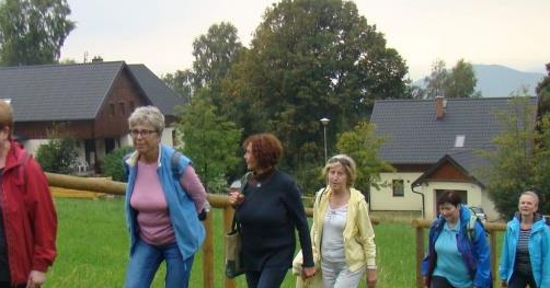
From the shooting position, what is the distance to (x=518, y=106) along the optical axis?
51556mm

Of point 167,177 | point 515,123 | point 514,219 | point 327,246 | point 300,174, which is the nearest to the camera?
point 167,177

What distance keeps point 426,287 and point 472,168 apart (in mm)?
46209

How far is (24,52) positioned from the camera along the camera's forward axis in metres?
74.5

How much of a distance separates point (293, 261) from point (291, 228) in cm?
31

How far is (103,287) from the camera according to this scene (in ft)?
25.3

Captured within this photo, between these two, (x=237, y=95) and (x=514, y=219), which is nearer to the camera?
(x=514, y=219)

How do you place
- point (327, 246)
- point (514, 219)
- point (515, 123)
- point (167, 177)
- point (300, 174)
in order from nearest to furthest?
point (167, 177) < point (327, 246) < point (514, 219) < point (515, 123) < point (300, 174)

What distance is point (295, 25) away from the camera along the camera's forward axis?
64.4 m

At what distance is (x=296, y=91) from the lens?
6349cm

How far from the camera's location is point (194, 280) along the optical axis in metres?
8.72

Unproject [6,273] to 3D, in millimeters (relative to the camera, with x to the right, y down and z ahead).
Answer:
(-1512, 726, 4952)

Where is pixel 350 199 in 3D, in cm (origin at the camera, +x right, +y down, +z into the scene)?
(61, 45, 735)

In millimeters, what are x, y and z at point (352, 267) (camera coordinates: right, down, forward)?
(612, 983, 7165)

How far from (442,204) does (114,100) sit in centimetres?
5140

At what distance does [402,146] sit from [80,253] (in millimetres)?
49165

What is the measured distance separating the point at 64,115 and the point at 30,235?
52681mm

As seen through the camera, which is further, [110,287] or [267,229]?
[110,287]

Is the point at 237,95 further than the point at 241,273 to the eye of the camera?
Yes

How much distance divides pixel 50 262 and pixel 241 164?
169ft

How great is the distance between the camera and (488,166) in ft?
174

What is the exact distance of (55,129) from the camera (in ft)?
179

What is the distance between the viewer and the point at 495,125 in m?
57.3
